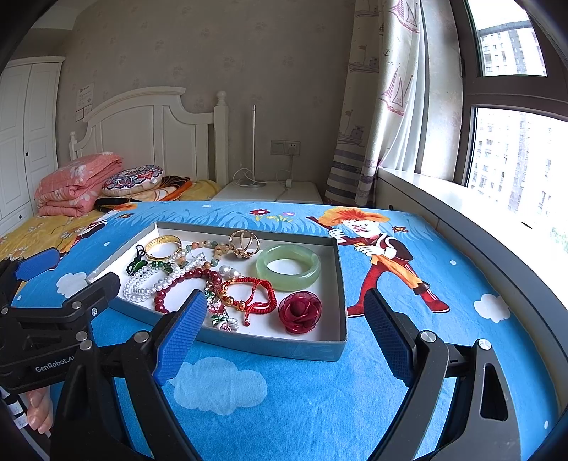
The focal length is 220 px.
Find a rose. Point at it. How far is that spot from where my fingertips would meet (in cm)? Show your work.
Where the fingertips would meet: at (287, 294), depth ≈ 12.9 cm
Rose: at (298, 309), depth ≈ 18.9 cm
Ahead = object depth - fingertip depth = 18.9 - 12.9 = 6.0 cm
Right of the fingertips ≈ 1.1 cm
Down from the fingertips ≈ 3.1 cm
Distance = √(ahead² + right² + down²) = √(6.0² + 1.1² + 3.1²) = 6.8 cm
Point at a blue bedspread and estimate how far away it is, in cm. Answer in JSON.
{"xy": [241, 405], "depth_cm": 12.3}
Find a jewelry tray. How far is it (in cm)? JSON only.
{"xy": [275, 343], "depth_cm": 15.4}
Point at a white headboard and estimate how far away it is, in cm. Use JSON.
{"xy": [145, 125], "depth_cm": 109.4}
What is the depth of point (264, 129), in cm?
116.4
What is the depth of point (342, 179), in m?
0.962
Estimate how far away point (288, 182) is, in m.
1.148
